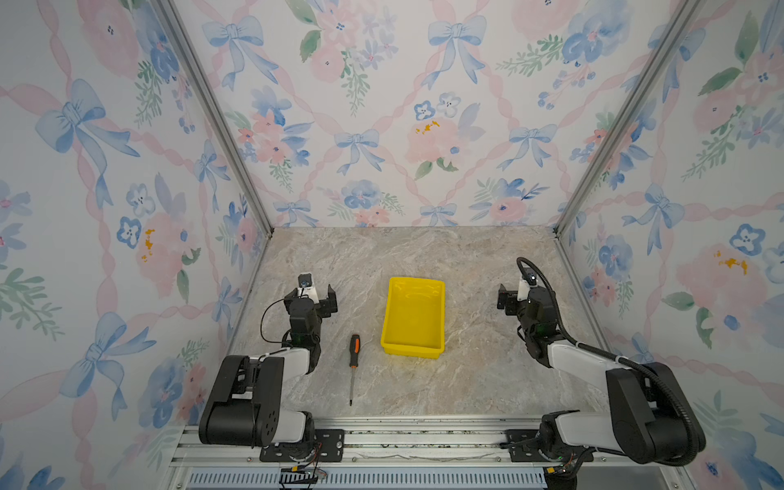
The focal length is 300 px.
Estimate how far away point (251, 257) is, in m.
1.148
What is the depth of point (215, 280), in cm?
91.0
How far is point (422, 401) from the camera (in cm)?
82.7
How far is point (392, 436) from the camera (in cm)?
77.7
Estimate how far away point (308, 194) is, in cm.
112.9
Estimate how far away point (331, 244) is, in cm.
117.8
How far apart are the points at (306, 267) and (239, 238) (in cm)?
25.0
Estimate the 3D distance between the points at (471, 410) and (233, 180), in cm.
102.5
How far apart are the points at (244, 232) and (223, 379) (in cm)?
74.5
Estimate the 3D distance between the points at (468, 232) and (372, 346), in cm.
59.8
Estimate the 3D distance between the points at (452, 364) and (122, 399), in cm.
76.0
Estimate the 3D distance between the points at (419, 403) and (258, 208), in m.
0.889
